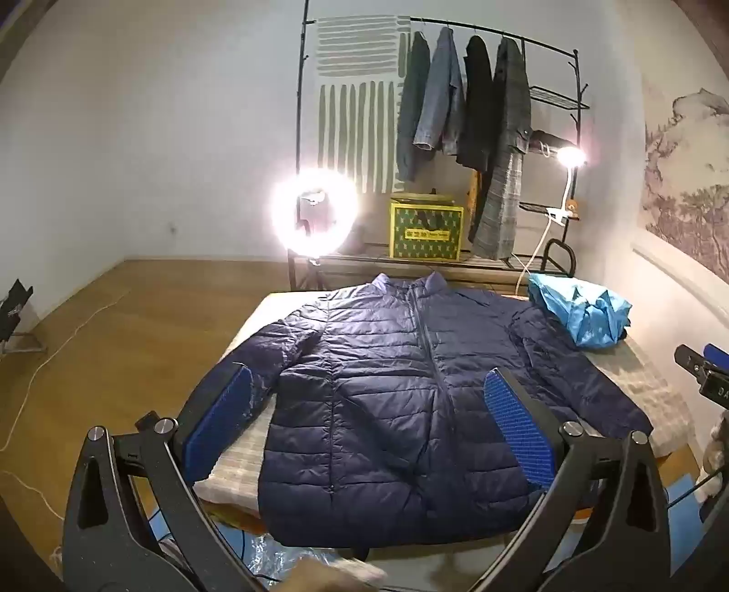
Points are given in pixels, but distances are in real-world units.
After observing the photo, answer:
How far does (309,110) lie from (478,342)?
3.780ft

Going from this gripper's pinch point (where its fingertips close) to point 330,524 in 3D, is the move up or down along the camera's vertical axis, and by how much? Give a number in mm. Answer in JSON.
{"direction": "down", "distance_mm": 275}

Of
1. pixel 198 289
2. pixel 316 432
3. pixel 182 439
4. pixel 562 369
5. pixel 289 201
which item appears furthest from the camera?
pixel 198 289

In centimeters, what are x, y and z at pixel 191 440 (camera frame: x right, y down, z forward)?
(-5.2, 4.5, 6.3)

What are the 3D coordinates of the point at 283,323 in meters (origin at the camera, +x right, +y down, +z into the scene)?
(-0.209, 0.084, 0.701)

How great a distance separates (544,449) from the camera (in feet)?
0.211

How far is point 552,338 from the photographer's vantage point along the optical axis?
0.573 meters

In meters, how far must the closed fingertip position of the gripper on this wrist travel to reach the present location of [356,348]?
0.482

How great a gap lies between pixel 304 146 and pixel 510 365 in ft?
3.901

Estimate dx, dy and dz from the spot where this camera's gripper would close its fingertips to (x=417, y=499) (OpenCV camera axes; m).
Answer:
(0.070, 0.248, 0.167)

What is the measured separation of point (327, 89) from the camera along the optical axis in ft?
3.278

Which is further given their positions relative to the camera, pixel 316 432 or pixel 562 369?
pixel 562 369

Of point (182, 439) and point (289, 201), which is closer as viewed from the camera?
point (182, 439)

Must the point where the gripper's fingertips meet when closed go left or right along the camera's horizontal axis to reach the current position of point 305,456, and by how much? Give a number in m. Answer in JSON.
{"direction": "left", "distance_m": 0.090}

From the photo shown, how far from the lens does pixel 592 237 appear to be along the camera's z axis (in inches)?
53.40

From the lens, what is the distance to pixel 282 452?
37.1cm

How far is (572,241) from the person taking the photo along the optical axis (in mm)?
1608

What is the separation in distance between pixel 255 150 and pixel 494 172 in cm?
137.4

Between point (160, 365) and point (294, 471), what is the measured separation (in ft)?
3.261

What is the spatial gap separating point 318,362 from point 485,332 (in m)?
0.400

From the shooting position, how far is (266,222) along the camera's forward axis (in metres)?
1.742

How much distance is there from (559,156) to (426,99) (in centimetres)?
61.6

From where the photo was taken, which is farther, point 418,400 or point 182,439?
point 418,400

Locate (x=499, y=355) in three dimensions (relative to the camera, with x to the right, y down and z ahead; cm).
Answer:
(29.6, 14.5, 56.1)

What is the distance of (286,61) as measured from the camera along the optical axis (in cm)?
121.7

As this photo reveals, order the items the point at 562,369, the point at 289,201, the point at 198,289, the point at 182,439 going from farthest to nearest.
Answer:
the point at 198,289, the point at 289,201, the point at 562,369, the point at 182,439

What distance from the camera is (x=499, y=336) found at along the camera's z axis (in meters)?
0.622
